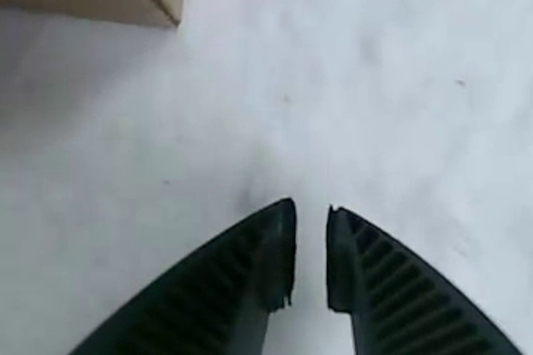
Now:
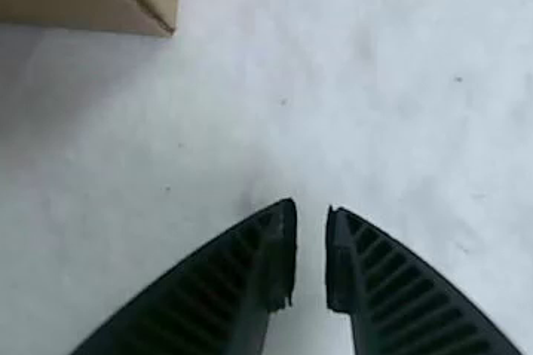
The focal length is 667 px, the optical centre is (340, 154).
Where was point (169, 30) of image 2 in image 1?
[175, 22]
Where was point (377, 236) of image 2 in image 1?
[378, 237]
